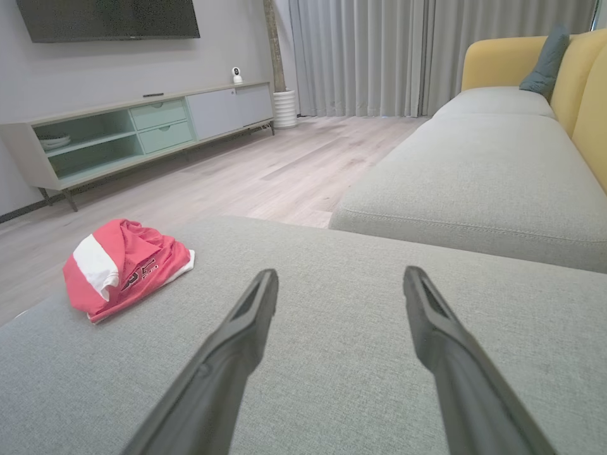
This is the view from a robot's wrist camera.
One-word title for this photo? Lounge
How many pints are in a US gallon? There are 8 US pints in a US gallon.
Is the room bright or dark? The room is bright, with soft, even light.
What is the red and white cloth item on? It is on a grey upholstered surface.
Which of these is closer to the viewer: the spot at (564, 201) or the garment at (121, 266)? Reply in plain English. It's the garment at (121, 266).
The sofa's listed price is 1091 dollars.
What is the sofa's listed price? The sofa is listed at 1091 dollars.
